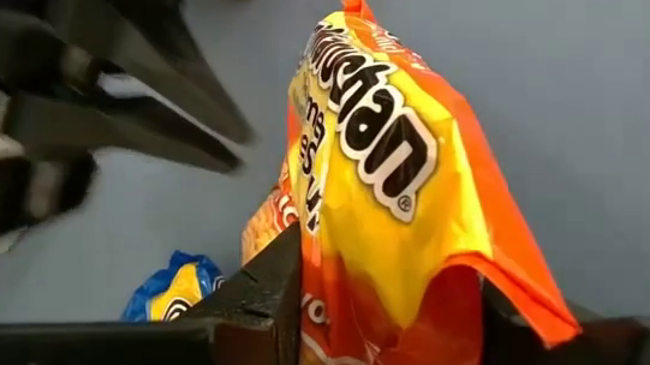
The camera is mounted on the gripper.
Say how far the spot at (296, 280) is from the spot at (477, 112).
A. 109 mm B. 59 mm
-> A.
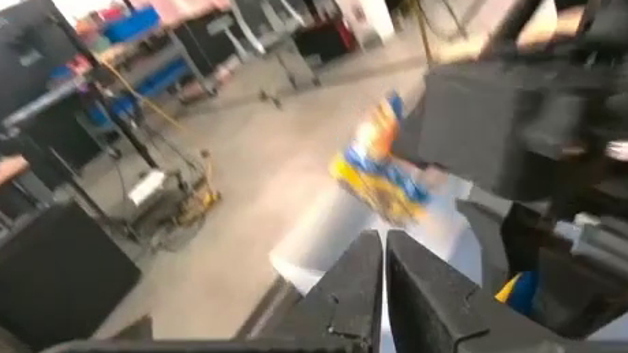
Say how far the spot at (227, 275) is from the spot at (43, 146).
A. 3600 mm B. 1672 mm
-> B.
